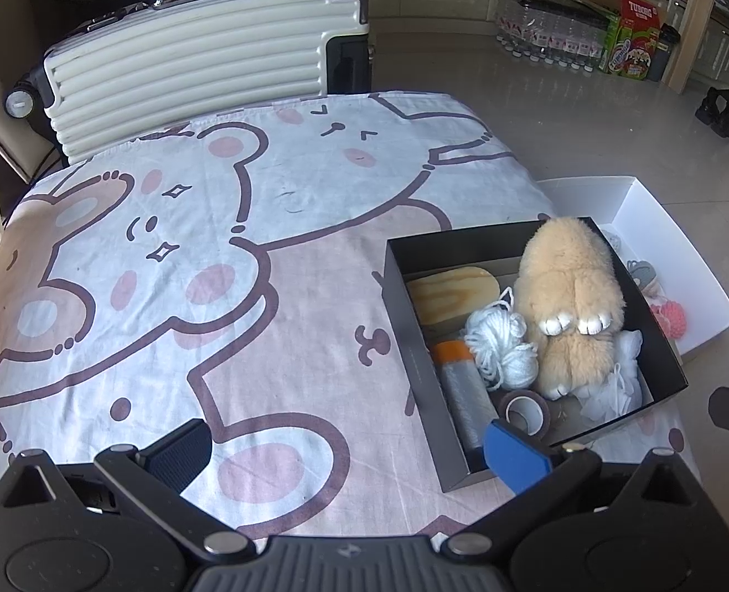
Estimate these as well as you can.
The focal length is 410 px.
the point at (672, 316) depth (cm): 52
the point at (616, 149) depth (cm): 89
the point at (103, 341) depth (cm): 33
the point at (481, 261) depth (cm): 35
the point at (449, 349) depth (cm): 28
